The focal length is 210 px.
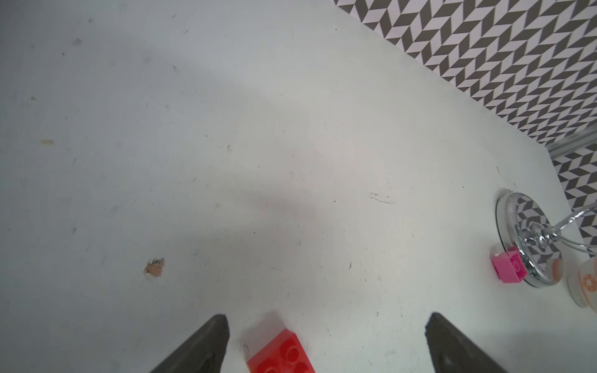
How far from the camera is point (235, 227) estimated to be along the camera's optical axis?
0.525 feet

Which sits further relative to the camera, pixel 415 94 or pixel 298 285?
pixel 415 94

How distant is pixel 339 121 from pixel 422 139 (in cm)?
14.7

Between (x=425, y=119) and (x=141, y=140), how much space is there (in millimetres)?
363

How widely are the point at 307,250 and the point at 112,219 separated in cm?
13.3

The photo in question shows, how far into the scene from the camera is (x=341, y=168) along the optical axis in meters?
0.226

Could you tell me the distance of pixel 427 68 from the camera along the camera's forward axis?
40.1 centimetres

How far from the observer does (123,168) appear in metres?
0.140

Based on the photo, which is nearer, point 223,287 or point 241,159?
point 223,287

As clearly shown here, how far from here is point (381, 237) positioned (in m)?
0.220

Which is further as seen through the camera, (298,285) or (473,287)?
(473,287)

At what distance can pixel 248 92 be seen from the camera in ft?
0.669

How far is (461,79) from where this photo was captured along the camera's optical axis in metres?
0.426

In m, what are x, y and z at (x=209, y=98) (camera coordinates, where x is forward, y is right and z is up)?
(0.184, -0.095, 0.084)

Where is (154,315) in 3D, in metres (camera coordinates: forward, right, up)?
(0.124, -0.098, -0.065)

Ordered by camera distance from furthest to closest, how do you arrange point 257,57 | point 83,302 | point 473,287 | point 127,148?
point 473,287 > point 257,57 > point 127,148 > point 83,302

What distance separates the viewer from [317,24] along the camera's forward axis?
0.290 m

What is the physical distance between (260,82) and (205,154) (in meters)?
0.097

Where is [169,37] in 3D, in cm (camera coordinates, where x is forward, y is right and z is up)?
(18.5, -13.1, 13.6)

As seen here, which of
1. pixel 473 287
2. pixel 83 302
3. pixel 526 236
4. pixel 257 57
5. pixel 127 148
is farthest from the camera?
pixel 526 236

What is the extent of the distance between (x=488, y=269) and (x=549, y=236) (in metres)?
0.154

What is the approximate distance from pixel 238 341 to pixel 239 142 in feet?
0.469

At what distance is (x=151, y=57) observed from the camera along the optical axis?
0.172 meters
